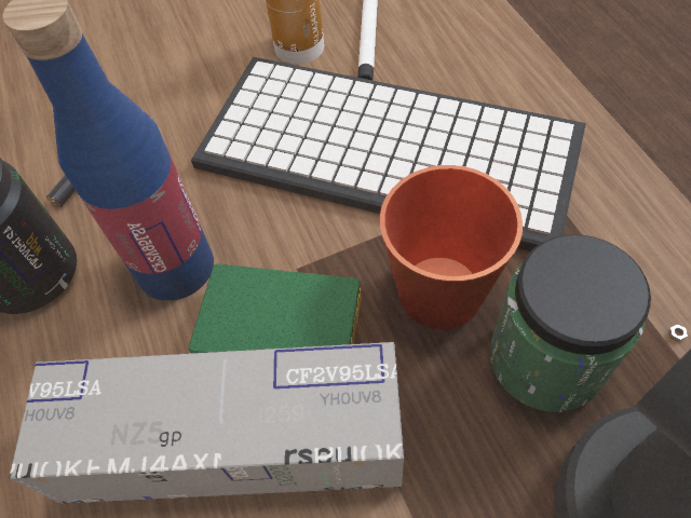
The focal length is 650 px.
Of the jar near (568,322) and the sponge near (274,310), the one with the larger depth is the sponge.
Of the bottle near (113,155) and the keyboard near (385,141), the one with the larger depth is the keyboard.
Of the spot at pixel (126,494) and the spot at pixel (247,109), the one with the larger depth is the spot at pixel (247,109).
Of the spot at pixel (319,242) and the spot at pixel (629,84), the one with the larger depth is the spot at pixel (629,84).
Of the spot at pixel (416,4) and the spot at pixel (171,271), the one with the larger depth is the spot at pixel (416,4).
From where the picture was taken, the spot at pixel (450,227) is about 17.9 inches away.
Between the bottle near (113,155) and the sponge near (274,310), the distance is 5.8 inches.
